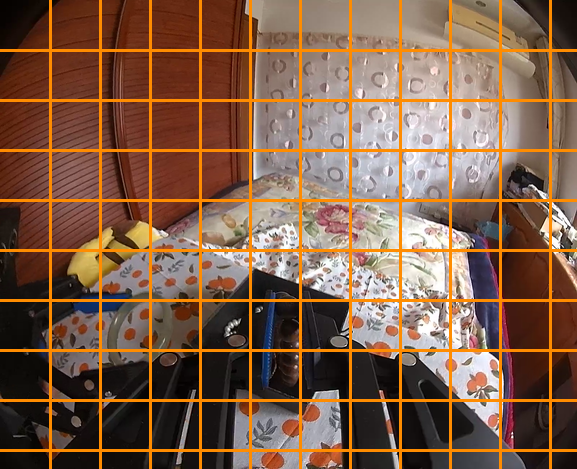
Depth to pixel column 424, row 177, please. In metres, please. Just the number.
1.601
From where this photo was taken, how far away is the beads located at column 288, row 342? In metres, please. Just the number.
0.116
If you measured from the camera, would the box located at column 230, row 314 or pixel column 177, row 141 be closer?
box located at column 230, row 314
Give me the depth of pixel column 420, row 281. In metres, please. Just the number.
0.722
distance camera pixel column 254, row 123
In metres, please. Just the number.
2.066
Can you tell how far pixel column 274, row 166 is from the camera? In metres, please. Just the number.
2.230
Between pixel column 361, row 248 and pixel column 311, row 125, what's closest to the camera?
pixel column 361, row 248
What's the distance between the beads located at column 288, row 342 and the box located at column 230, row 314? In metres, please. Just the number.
0.146
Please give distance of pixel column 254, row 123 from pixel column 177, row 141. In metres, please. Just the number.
1.446
